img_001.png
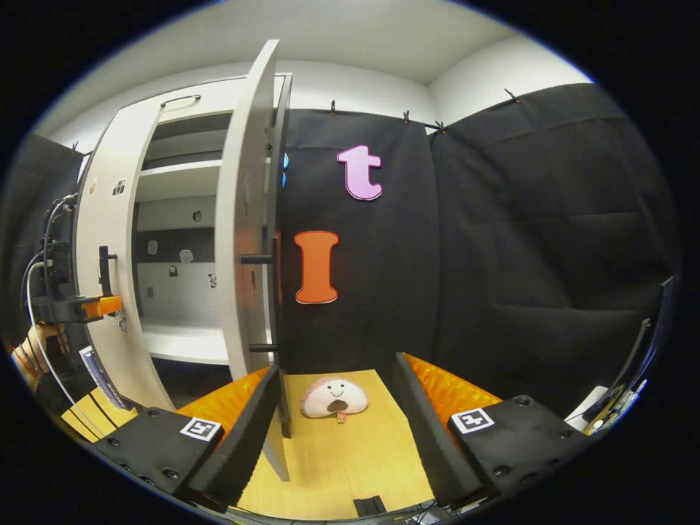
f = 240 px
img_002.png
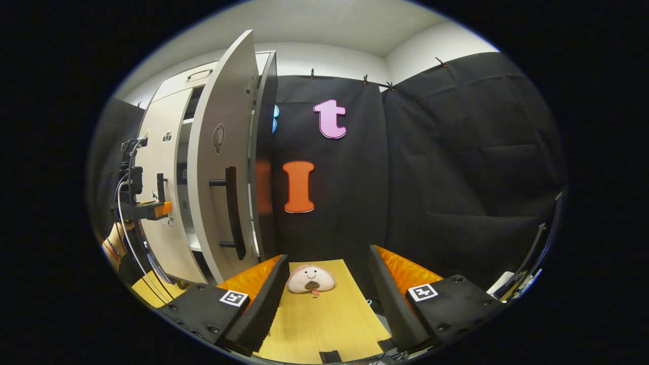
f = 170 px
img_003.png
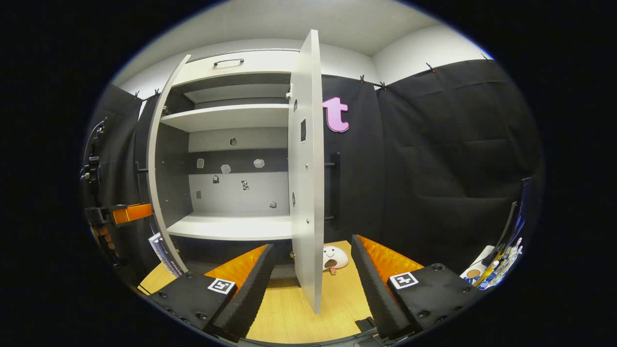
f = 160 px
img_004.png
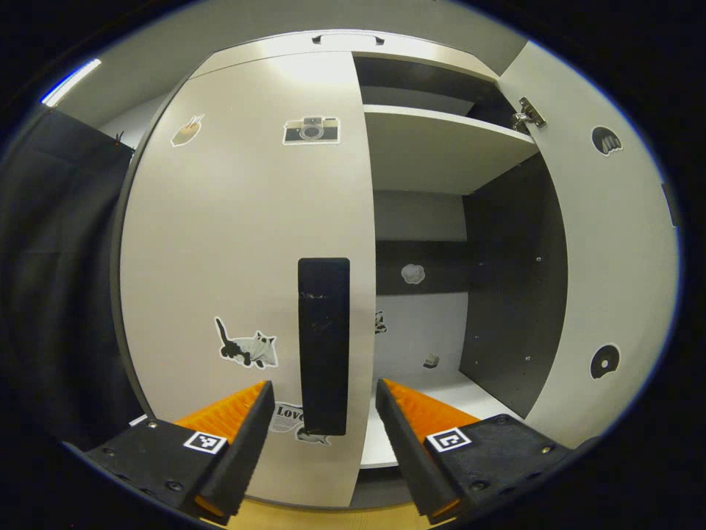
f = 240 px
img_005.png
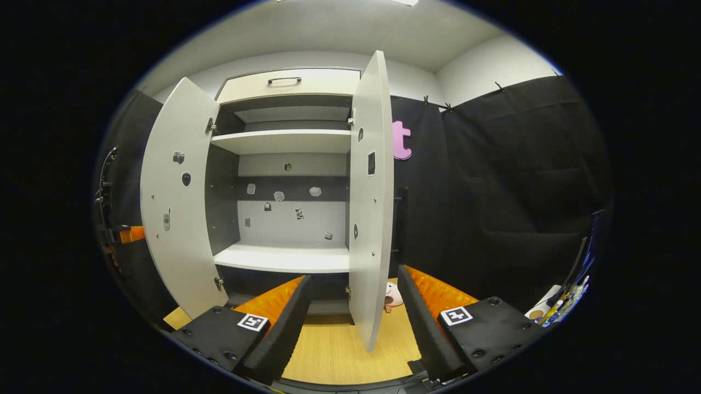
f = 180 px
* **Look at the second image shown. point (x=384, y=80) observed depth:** 39.9in
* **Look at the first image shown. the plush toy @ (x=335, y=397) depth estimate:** 23.3in
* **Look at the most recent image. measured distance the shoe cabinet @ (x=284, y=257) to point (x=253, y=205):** 11.8in
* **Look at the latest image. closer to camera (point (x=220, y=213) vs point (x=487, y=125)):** point (x=220, y=213)
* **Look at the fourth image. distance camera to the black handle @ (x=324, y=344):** 5.1in
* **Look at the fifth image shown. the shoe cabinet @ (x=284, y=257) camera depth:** 22.0in
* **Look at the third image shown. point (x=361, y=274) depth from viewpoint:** 3.6in
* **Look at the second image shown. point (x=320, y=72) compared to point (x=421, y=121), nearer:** point (x=421, y=121)
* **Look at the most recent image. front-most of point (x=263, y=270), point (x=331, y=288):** point (x=263, y=270)
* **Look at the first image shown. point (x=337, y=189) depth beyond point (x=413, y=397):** 30.3in
